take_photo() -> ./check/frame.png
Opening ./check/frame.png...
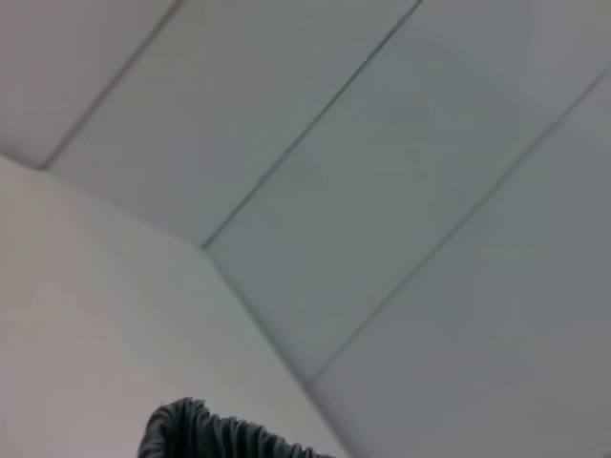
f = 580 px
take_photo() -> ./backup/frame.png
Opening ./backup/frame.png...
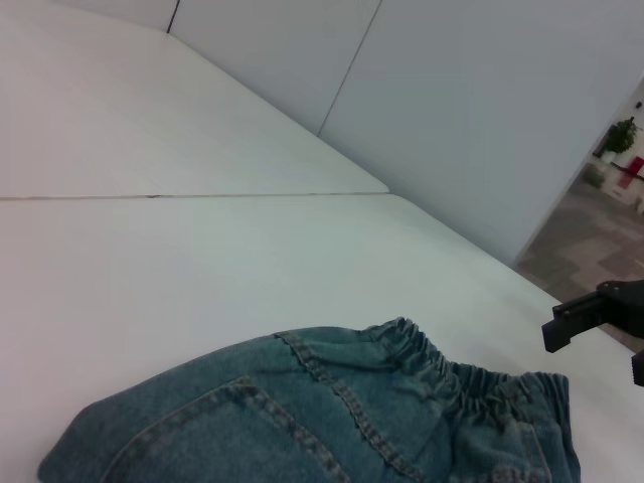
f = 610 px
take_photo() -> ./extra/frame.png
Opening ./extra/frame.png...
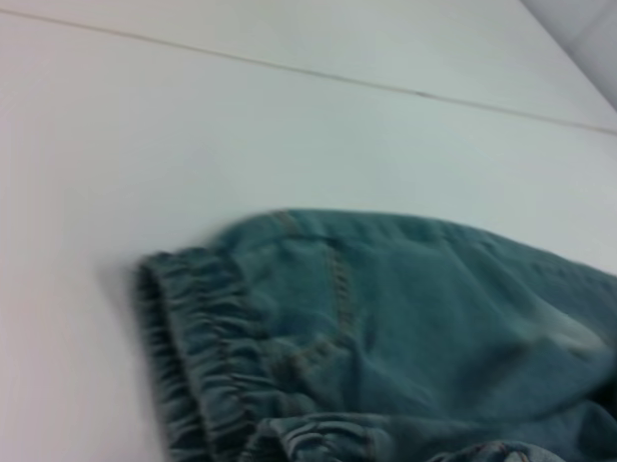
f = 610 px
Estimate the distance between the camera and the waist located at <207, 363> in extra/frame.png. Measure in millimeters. About 264 millimetres.
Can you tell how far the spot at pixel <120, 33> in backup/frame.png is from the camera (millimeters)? I'd estimate 1022 millimetres.
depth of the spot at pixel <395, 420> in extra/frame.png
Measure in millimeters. The camera is 281 millimetres from the spot at pixel <395, 420> in extra/frame.png.
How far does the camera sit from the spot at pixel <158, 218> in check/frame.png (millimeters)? About 1136 millimetres from the camera.
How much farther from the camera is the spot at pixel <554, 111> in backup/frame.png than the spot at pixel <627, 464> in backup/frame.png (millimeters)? The gap is 324 millimetres.
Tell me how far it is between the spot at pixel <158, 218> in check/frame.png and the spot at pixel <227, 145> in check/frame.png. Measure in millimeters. Just about 199 millimetres.
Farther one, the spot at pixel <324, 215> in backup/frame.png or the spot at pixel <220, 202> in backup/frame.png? It's the spot at pixel <324, 215> in backup/frame.png.
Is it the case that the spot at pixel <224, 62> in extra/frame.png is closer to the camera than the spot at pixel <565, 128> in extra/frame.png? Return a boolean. True
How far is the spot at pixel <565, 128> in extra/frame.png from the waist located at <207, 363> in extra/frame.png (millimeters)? Looks like 610 millimetres.
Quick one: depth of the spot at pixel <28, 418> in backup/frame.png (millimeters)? Somewhere near 283 millimetres.
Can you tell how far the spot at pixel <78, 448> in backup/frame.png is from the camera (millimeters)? It's 270 millimetres away.
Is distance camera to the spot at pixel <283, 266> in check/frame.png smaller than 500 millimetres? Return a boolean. False
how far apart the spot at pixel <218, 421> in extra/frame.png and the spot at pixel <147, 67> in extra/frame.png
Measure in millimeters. Close to 234 millimetres.
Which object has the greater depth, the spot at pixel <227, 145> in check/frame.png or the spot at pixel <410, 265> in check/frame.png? That would be the spot at pixel <227, 145> in check/frame.png.
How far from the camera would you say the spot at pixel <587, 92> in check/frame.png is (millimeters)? It's 880 millimetres away.
